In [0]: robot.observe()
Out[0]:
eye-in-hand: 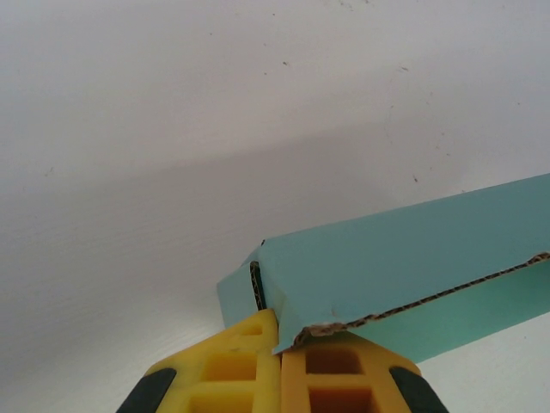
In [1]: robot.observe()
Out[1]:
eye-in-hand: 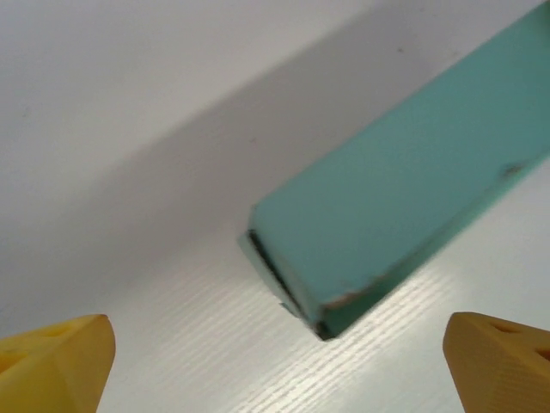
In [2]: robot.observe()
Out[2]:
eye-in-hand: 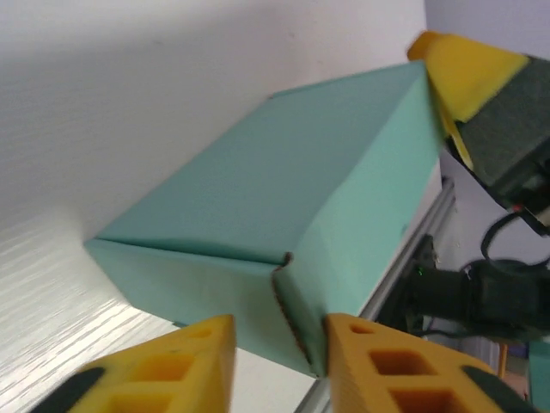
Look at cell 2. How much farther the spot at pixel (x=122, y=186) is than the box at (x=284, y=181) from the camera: 42mm.
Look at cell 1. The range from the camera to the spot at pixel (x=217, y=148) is 202mm.
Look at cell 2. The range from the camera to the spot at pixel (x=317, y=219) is 83mm.
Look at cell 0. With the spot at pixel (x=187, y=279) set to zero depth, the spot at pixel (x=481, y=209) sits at -74mm.
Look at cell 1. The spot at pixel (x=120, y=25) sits 201mm from the camera.
